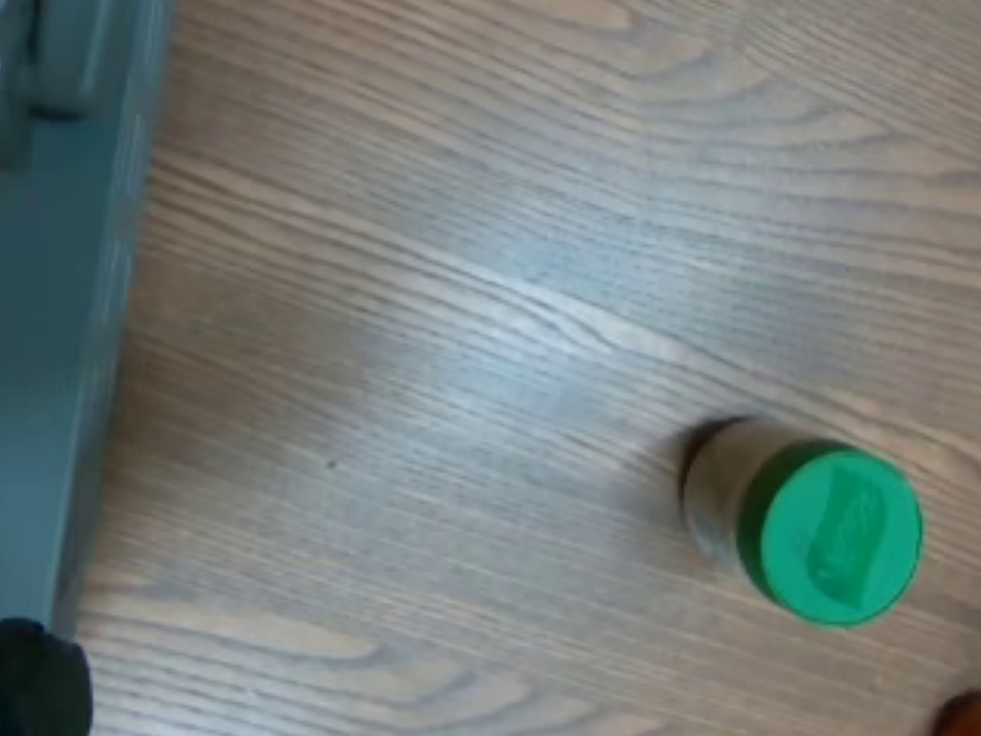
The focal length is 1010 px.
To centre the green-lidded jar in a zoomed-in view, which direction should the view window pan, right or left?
right
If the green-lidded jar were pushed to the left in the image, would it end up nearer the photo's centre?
yes
